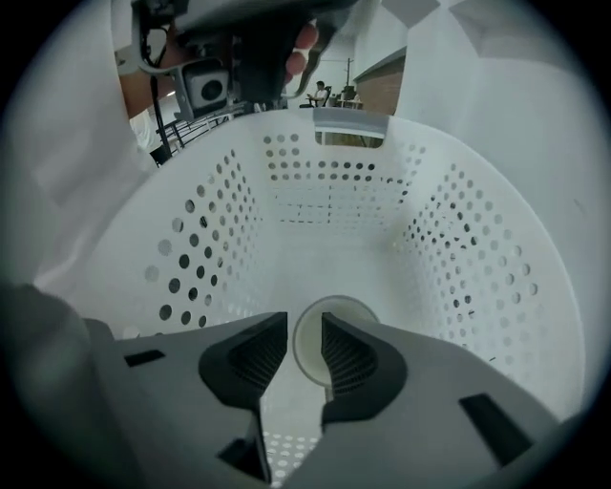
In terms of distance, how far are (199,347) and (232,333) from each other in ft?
0.063

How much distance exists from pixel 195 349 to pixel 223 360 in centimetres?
1.5

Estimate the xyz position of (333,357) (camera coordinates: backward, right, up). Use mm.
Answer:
(-84, 20, -81)

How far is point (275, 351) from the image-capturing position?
0.086m

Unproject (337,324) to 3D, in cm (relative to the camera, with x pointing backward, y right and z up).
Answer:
(-8.2, 2.0, -5.2)

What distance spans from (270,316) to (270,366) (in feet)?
0.116

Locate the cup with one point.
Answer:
[307, 336]

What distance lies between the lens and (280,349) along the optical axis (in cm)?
9.4

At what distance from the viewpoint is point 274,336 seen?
8.4 cm

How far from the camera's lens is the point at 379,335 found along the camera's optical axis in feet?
0.201

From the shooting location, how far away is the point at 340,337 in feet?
0.252

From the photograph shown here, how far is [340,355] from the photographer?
7.6 cm

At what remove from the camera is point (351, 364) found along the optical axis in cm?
6.4

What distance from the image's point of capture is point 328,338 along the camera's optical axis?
9.1 centimetres
